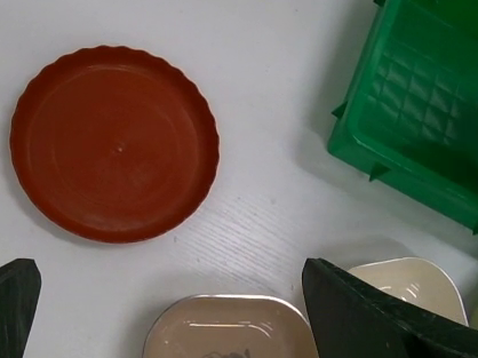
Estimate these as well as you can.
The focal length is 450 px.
If I flick the round red plate located at (x=116, y=138) sideways toward whichever left-or-right border of the image is farthest, does it go left or right?
Answer: right
Someone sharing the camera's viewpoint is told to glance toward the round red plate located at (x=116, y=138). With 12 o'clock straight ahead, should they glance nearer 9 o'clock or 3 o'clock?
Answer: 9 o'clock
